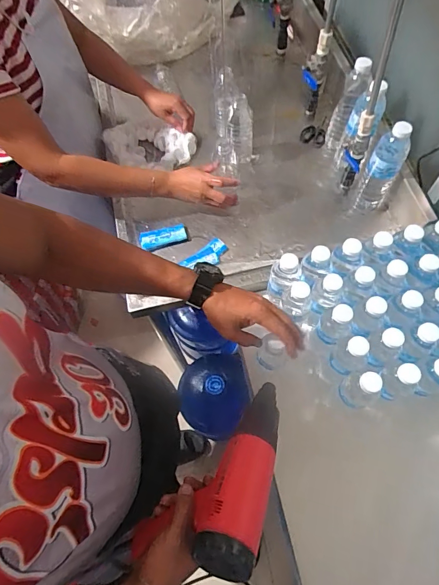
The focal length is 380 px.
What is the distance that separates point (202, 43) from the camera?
1084mm

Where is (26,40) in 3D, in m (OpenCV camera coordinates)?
(-0.367, -0.479, 0.720)

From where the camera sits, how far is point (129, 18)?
1.040 m

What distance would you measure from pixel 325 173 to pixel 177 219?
0.372 meters

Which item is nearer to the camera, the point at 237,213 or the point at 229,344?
the point at 237,213

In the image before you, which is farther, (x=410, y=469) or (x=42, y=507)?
(x=410, y=469)

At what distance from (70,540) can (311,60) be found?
0.982 m

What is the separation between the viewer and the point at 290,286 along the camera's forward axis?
2.162 ft

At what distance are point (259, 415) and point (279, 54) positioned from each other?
1001mm

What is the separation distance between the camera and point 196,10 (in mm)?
1092

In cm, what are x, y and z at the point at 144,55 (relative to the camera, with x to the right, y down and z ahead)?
(-21.8, -68.7, 110.0)

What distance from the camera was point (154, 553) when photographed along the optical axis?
441 millimetres

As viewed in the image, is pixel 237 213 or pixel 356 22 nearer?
pixel 237 213

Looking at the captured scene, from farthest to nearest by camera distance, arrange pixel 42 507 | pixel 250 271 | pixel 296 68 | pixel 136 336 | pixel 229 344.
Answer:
pixel 136 336 > pixel 229 344 > pixel 296 68 > pixel 250 271 > pixel 42 507

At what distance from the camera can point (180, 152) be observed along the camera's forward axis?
3.082 ft

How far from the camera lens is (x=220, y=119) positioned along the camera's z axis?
0.905 m

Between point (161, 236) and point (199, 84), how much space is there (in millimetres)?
550

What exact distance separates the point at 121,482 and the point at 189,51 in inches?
44.24

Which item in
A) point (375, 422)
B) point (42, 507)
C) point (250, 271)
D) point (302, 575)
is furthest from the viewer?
point (250, 271)

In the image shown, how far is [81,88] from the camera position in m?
0.895

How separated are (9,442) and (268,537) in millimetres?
1332

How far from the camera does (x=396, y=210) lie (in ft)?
2.755

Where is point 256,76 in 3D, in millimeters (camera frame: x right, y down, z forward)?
(107, -632, 1107)
